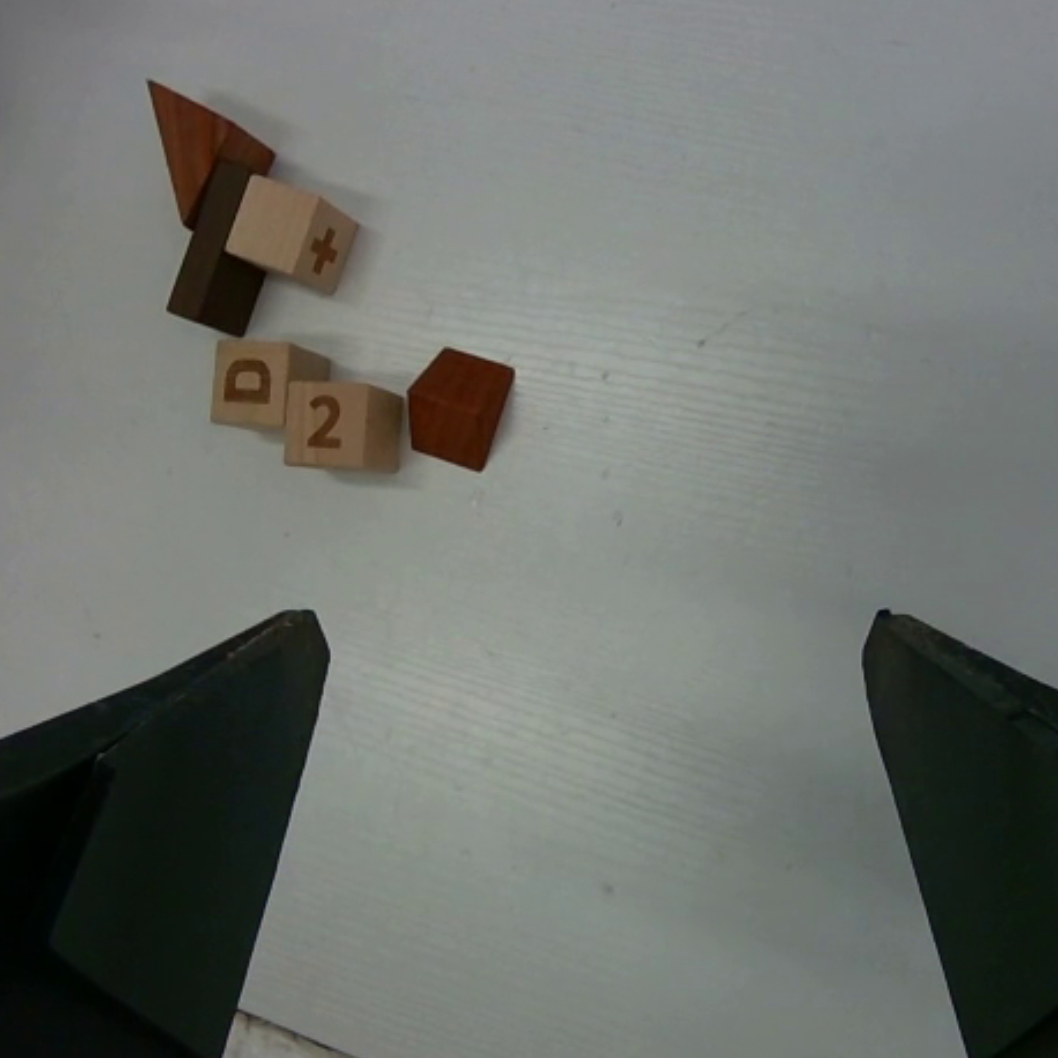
1. Is the red-brown cube near (460, 393) broader than 2cm?
(A) Yes
(B) No
A
2. Horizontal centring check: should the numbered cube near (343, 421) move left or right, with the camera held still?
(A) right
(B) left
A
3. Is a gripper opening of 2cm wide enough to fit around the numbered cube near (343, 421)?
(A) No
(B) Yes
A
4. the move from the numbered cube near (343, 421) to the red-brown cube near (460, 393) in camera left/right, up/down, forward/back?
(A) right: 4.0cm / up: 1.0cm / forward: 0.5cm
(B) left: 4.0cm / up: 1.0cm / forward: 0.5cm
A
